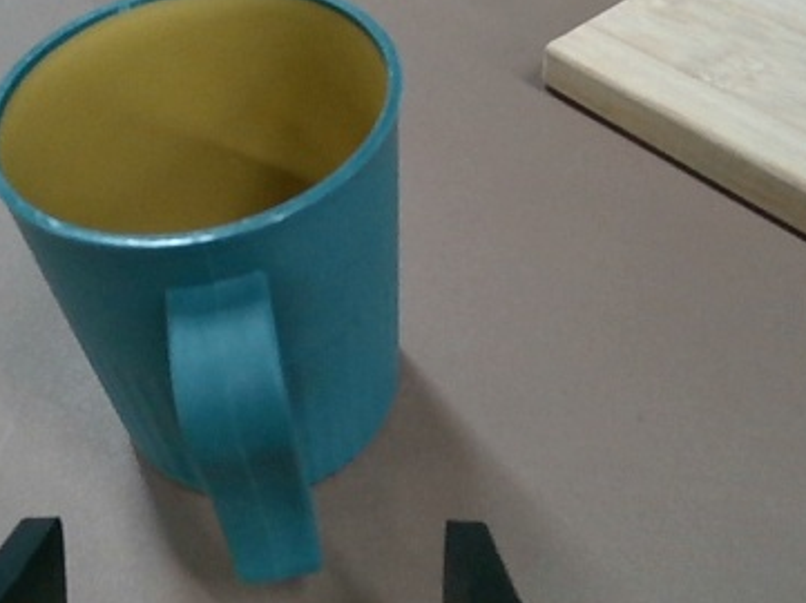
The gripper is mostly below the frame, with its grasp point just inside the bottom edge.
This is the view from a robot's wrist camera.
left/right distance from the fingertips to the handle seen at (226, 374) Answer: 0.1 inches to the left
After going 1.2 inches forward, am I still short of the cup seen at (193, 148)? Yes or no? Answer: Yes
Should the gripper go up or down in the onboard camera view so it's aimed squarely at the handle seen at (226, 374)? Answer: Up
